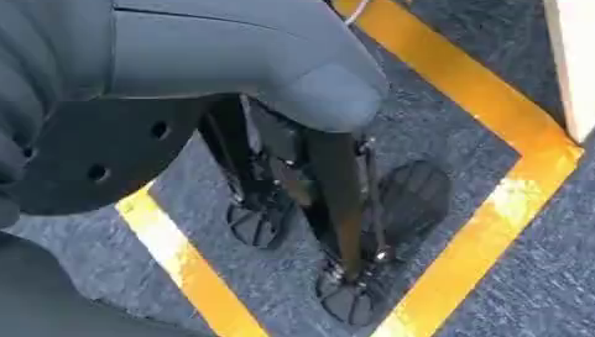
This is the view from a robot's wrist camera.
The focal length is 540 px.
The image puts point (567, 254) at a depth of 23.6 inches.
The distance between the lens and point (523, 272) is 24.4 inches.
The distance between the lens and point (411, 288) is 27.0 inches.
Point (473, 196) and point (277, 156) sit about 12.7 inches from each other.
